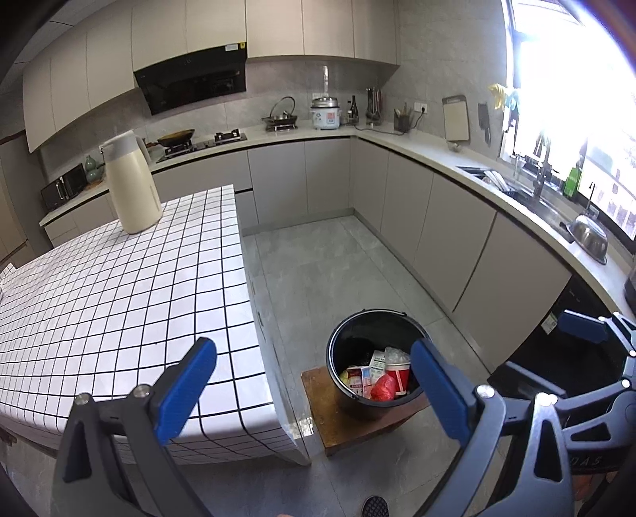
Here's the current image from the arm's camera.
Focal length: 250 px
Taking 30 in as the threshold, is the spot at (460, 147) beyond it from the camera?
=> Yep.
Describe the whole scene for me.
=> This is a kitchen with pale cabinets, a grey tiled floor and a counter that curves around to a sink by a bright window. A table with a white grid-patterned top stands on the left, and a black bucket with rubbish in it sits on a low wooden stool. Blue-padded gripper jaws show at the bottom of the view.
How far is it from the cream thermos jug at (131, 187) over to the low wooden stool at (318, 394)? In inches, please. Leave out the unit.
=> 28.7
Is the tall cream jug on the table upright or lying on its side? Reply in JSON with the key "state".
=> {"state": "upright"}
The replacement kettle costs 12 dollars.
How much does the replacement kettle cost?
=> 12 dollars
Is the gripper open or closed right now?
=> The gripper is open.
The low wooden stool at (318, 394) or the white tiled table at (119, 298): which one is nearer the camera?
=> white tiled table
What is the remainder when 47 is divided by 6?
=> The remainder is 5.
